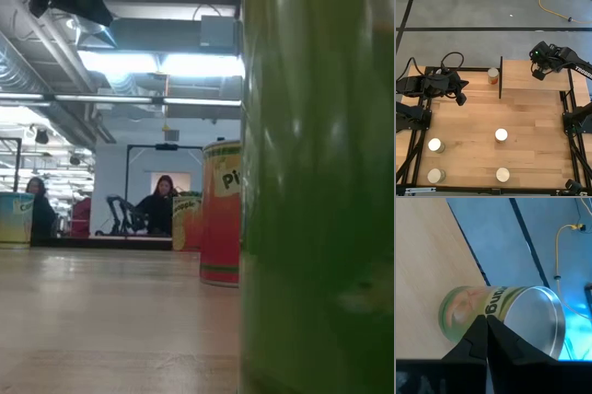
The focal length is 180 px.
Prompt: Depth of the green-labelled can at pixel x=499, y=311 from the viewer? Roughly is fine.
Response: Somewhere near 12 centimeters.

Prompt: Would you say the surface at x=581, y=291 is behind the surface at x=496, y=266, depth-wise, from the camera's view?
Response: yes

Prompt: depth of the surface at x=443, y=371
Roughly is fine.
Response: It's roughly 3 centimeters from the lens.

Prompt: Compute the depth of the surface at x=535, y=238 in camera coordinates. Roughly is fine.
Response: The camera is 179 centimeters from the surface at x=535, y=238.

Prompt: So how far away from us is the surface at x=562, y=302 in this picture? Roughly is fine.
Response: The surface at x=562, y=302 sits about 212 centimeters away.

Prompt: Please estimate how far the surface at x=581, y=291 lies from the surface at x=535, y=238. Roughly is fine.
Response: roughly 101 centimeters

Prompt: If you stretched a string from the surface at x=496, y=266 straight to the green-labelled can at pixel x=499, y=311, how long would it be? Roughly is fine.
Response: Straight line: 141 centimeters.

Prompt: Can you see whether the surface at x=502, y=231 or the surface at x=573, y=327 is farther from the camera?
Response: The surface at x=573, y=327.

